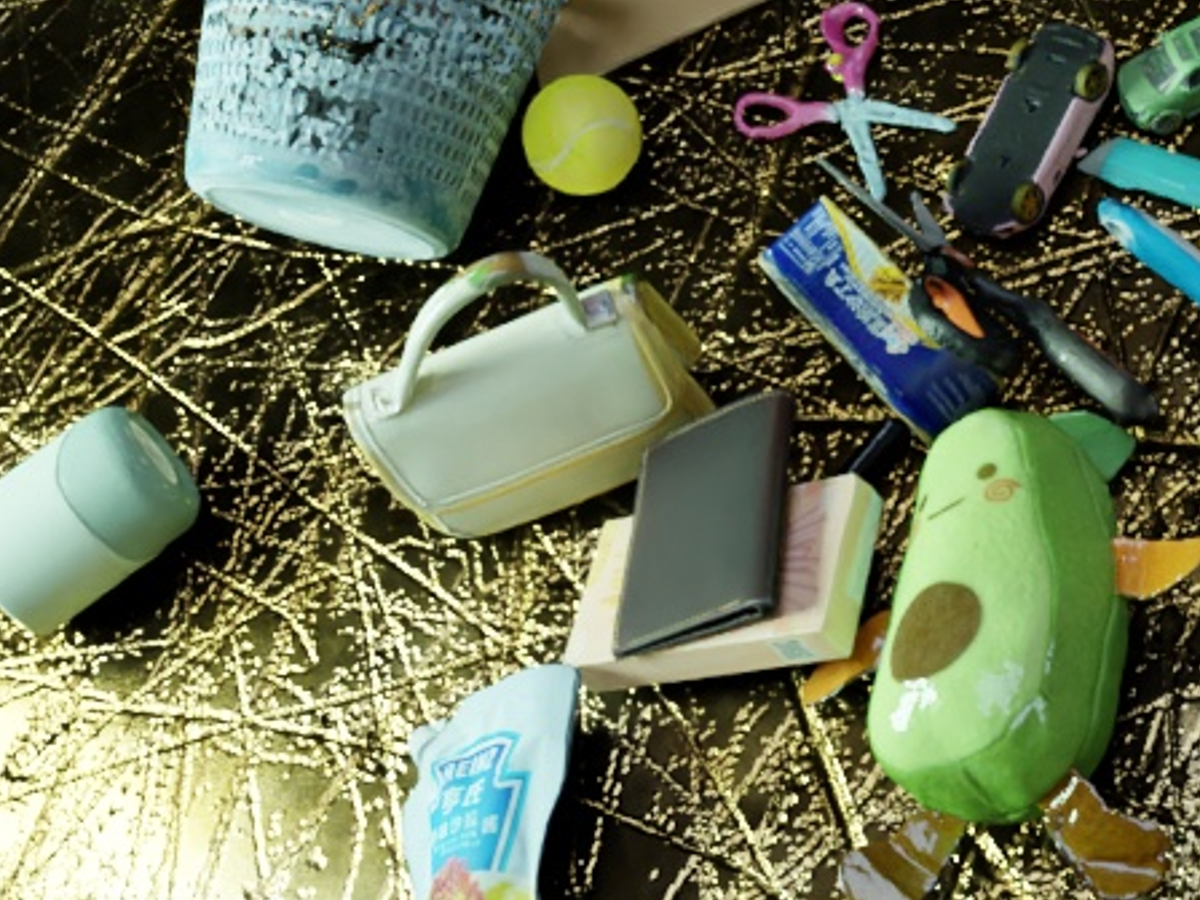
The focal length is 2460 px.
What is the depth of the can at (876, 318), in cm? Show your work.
Opposite edges: (790, 225), (968, 413)
Actual size ≈ 12.8 cm
Size in the image = √((968 - 790)² + (413 - 225)²) = 259 px
Distance = focal length · actual size / size in the image = 2460 · 12.8 / 259 = 121.6 cm
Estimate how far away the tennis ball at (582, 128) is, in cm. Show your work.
Opposite edges: (519, 135), (644, 135)
Actual size ≈ 6.8 cm
Size in the image = 644 - 519 = 125 px
Distance = focal length · actual size / size in the image = 2460 · 6.8 / 125 = 133.8 cm
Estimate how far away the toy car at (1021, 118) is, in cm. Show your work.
Opposite edges: (1087, 28), (978, 239)
Actual size ≈ 12.2 cm
Size in the image = √((1087 - 978)² + (239 - 28)²) = 237 px
Distance = focal length · actual size / size in the image = 2460 · 12.2 / 237 = 126.6 cm
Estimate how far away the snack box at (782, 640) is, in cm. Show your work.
Opposite edges: (572, 624), (872, 564)
Actual size ≈ 14.5 cm
Size in the image = √((872 - 572)² + (624 - 564)²) = 306 px
Distance = focal length · actual size / size in the image = 2460 · 14.5 / 306 = 116.6 cm
